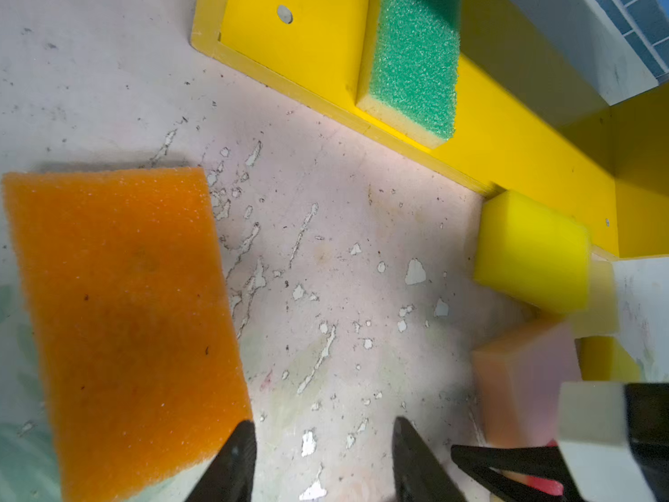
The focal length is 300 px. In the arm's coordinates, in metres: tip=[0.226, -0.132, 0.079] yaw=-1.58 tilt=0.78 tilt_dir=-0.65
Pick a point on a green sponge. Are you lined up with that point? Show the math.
Green sponge: at (408, 74)
Spot straight below the gripper: (246, 380)
Offset right in the image ≈ 0.087 m
Offset up in the image ≈ 0.170 m
Image right, in the arm's axes = (cos(yaw), sin(yaw)) = (cos(-1.58), sin(-1.58)) = (-0.009, -1.000)
Image up, in the arm's axes = (-sin(yaw), cos(yaw)) = (1.000, -0.009)
Move = offset right × image right + offset up × image up = 0.087 × (-0.009, -1.000) + 0.170 × (1.000, -0.009) = (0.169, -0.089) m
Goal = tip + move = (0.226, -0.132) + (0.169, -0.089) = (0.395, -0.221) m
Length of the move = √(0.169² + (-0.089)²) = 0.191 m
Lined up (within 0.02 m)? 0.191 ≥ 0.02, so no
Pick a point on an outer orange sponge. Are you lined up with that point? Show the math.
Outer orange sponge: at (115, 240)
Spot straight below the gripper: (246, 380)
Offset right in the image ≈ -0.061 m
Offset up in the image ≈ 0.061 m
Image right, in the arm's axes = (cos(yaw), sin(yaw)) = (cos(-1.58), sin(-1.58)) = (-0.009, -1.000)
Image up, in the arm's axes = (-sin(yaw), cos(yaw)) = (1.000, -0.009)
Move = offset right × image right + offset up × image up = -0.061 × (-0.009, -1.000) + 0.061 × (1.000, -0.009) = (0.062, 0.060) m
Goal = tip + move = (0.226, -0.132) + (0.062, 0.060) = (0.288, -0.072) m
Length of the move = √(0.062² + 0.060²) = 0.086 m
Lined up (within 0.02 m)? 0.086 ≥ 0.02, so no
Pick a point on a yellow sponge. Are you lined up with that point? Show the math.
Yellow sponge: at (534, 244)
Spot straight below the gripper: (246, 380)
Offset right in the image ≈ 0.213 m
Offset up in the image ≈ 0.078 m
Image right, in the arm's axes = (cos(yaw), sin(yaw)) = (cos(-1.58), sin(-1.58)) = (-0.009, -1.000)
Image up, in the arm's axes = (-sin(yaw), cos(yaw)) = (1.000, -0.009)
Move = offset right × image right + offset up × image up = 0.213 × (-0.009, -1.000) + 0.078 × (1.000, -0.009) = (0.076, -0.214) m
Goal = tip + move = (0.226, -0.132) + (0.076, -0.214) = (0.302, -0.346) m
Length of the move = √(0.076² + (-0.214)²) = 0.227 m
Lined up (within 0.02 m)? 0.227 ≥ 0.02, so no
